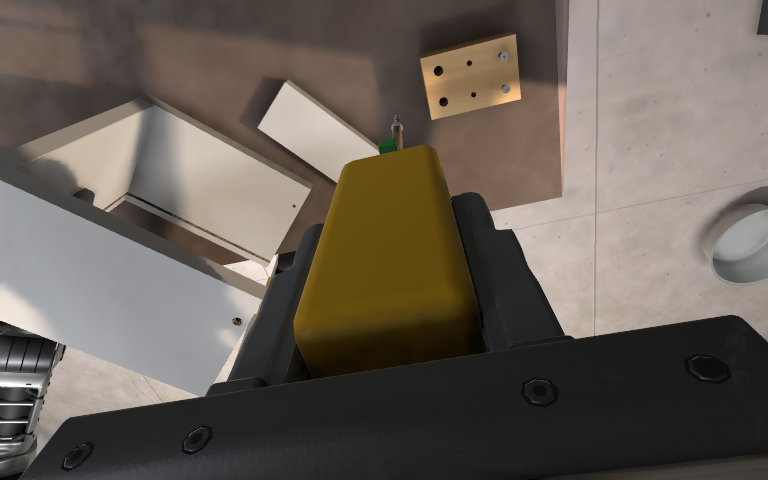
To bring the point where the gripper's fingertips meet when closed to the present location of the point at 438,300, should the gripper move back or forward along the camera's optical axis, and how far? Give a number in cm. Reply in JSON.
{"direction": "back", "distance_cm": 6.6}

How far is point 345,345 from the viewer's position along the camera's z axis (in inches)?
3.57

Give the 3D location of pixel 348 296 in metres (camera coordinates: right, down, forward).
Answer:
(-0.008, 0.013, 0.093)

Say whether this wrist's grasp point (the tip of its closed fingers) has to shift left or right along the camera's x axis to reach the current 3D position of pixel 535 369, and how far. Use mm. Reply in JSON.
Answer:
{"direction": "right", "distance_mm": 17}

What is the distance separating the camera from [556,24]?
1.386ft

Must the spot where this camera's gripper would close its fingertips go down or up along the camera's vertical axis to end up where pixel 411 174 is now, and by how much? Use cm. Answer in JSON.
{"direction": "up", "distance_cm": 2.0}

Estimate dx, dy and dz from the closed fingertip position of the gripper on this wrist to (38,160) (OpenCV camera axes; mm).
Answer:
(-252, -54, 149)

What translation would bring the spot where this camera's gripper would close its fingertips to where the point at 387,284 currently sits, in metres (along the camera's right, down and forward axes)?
(-0.004, 0.013, -0.059)

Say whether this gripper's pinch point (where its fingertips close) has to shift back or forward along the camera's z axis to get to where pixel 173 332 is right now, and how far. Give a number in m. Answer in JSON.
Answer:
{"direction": "forward", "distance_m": 0.179}

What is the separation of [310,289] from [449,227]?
0.130 feet

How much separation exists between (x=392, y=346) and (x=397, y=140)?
0.582ft

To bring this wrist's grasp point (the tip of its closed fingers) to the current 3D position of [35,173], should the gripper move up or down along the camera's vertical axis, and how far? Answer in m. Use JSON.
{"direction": "up", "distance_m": 0.046}

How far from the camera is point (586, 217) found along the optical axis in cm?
150.4

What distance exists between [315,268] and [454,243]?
0.118 feet

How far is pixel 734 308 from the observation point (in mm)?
1691

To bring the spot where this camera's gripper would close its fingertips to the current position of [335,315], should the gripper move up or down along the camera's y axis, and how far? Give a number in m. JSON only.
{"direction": "down", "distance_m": 0.019}

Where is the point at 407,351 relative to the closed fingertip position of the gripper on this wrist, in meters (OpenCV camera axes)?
(0.001, 0.027, -0.062)

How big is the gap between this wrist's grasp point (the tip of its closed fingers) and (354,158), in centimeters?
33.1

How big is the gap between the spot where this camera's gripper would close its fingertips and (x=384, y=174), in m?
0.022

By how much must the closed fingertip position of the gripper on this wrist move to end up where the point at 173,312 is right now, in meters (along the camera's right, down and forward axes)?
(-0.165, 0.058, 0.169)
